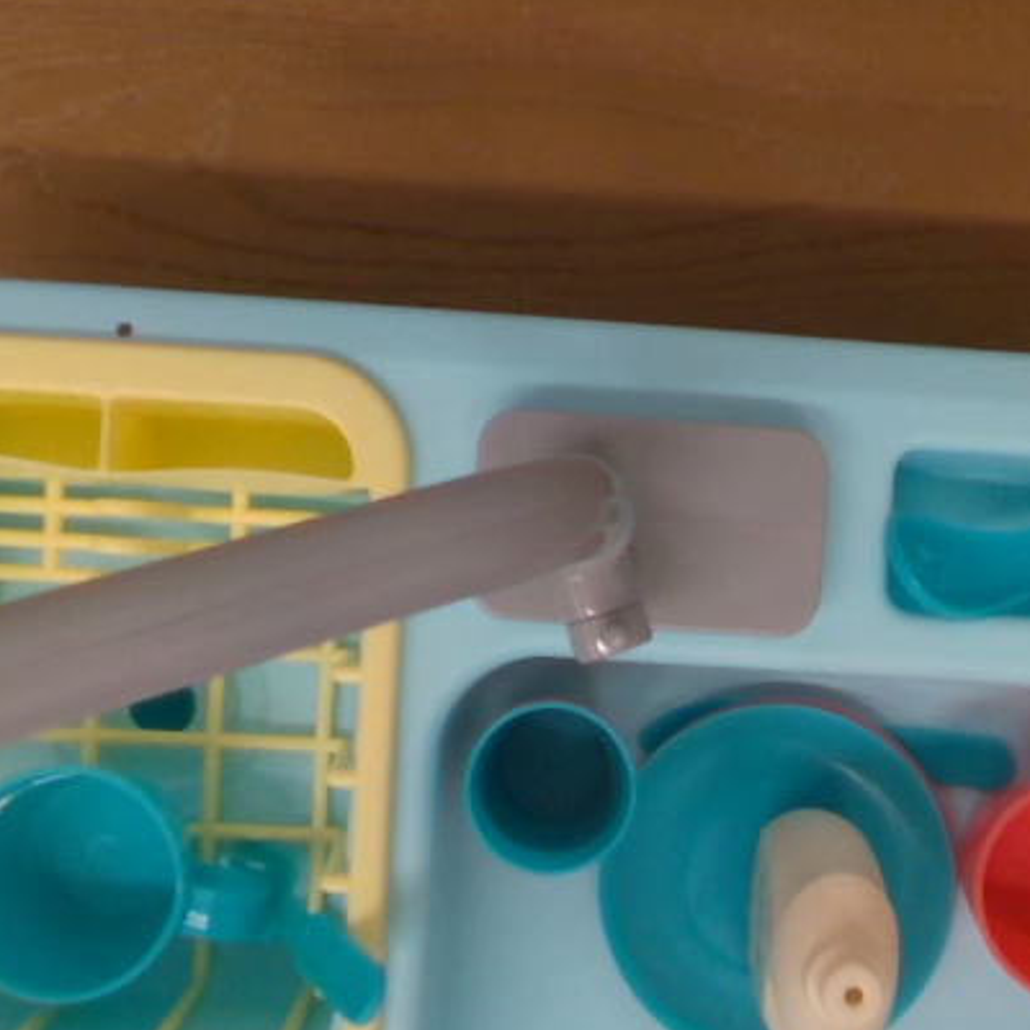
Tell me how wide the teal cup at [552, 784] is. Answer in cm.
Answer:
5.7cm, roughly.
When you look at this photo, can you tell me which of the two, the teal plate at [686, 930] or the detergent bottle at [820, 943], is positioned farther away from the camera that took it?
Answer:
Looks like the teal plate.
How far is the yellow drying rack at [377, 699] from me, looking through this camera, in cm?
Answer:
52.5cm, roughly.
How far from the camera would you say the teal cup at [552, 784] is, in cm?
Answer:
Estimated at 58.7cm.
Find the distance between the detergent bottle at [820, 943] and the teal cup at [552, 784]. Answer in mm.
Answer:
I'd say 139mm.
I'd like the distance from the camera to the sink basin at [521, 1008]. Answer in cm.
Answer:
About 59.9cm from the camera.
